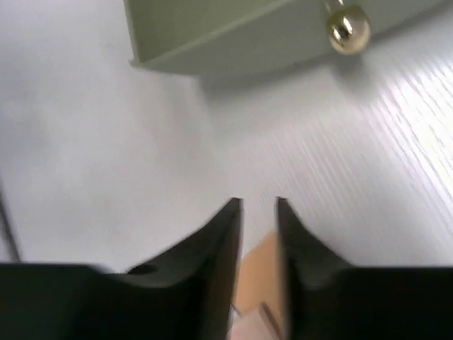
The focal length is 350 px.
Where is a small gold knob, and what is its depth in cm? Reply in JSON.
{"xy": [347, 23], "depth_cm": 17.4}
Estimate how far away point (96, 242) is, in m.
0.32
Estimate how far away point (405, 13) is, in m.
0.20
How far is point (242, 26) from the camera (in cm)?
16.7
